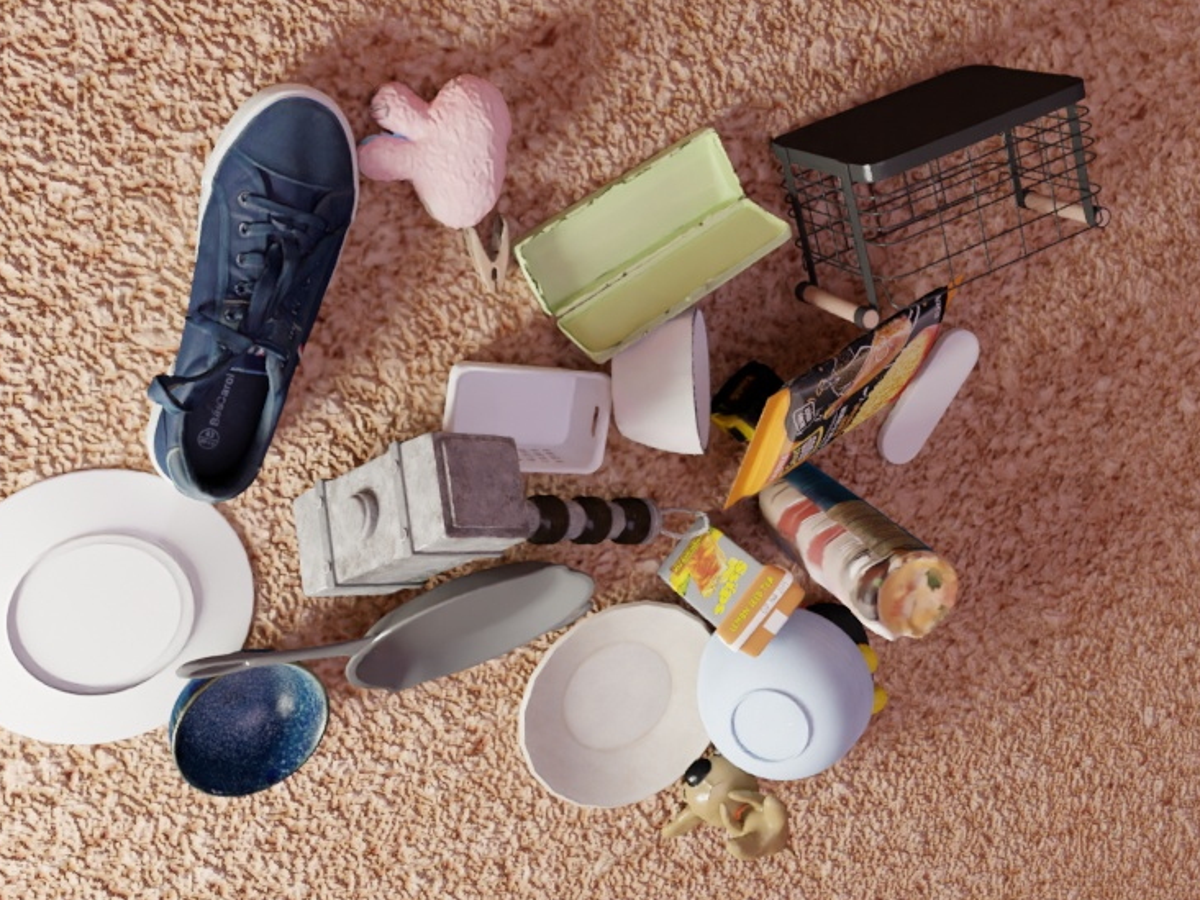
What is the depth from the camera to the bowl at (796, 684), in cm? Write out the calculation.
Opposite edges: (697, 694), (873, 694)
True size across the view ≈ 14.5 cm
Size in pixels = 873 - 697 = 176 px
Focal length ≈ 1500 px
Distance = focal length * true size / size in pixels = 1500 * 14.5 / 176 = 123.6 cm
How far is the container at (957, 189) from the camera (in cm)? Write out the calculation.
Opposite edges: (795, 234), (1088, 123)
True size across the view ≈ 24.9 cm
Size in pixels = sqrt((1088 - 795)^2 + (234 - 123)^2) = 313 px
Distance = focal length * true size / size in pixels = 1500 * 24.9 / 313 = 119.3 cm
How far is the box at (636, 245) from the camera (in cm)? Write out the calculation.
Opposite edges: (543, 309), (741, 184)
True size across the view ≈ 18.0 cm
Size in pixels = sqrt((741 - 543)^2 + (309 - 184)^2) = 234 px
Distance = focal length * true size / size in pixels = 1500 * 18.0 / 234 = 115.4 cm
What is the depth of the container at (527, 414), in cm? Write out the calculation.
Opposite edges: (443, 413), (609, 426)
True size across the view ≈ 12.6 cm
Size in pixels = sqrt((609 - 443)^2 + (426 - 413)^2) = 167 px
Distance = focal length * true size / size in pixels = 1500 * 12.6 / 167 = 113.2 cm
